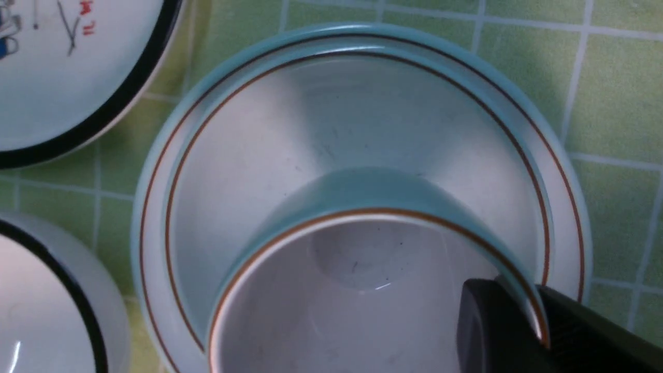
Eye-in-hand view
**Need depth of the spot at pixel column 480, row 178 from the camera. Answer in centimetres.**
18 cm

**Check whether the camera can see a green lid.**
No

